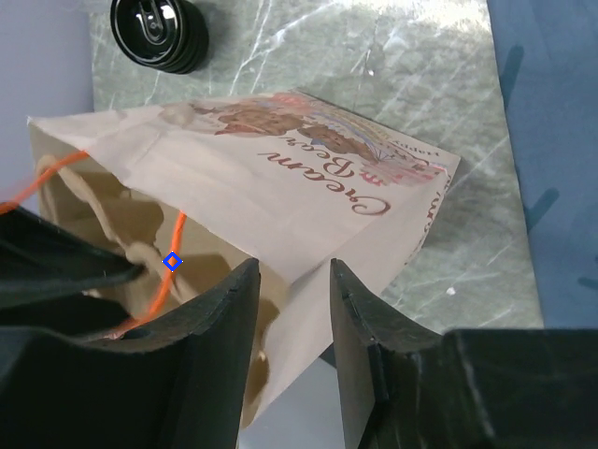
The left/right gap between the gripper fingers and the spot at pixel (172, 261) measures 6.4 cm to the left.
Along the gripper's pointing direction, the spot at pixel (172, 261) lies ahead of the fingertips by 2.5 cm.
